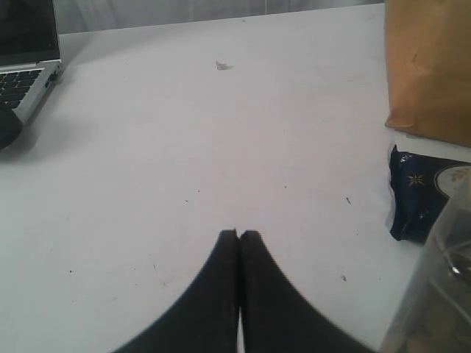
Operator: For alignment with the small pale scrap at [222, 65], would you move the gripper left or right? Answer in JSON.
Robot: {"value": "left"}
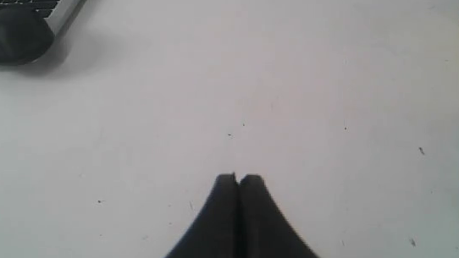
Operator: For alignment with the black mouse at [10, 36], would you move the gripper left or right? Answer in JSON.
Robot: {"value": "left"}
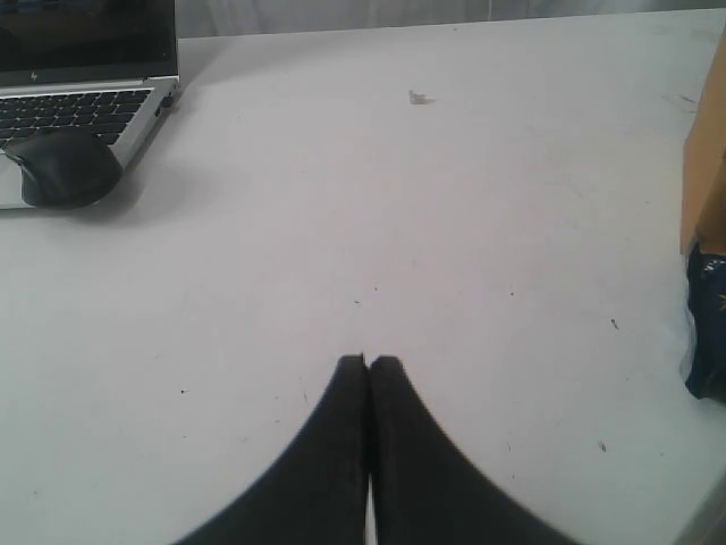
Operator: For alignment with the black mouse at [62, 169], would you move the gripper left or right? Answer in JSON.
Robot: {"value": "left"}
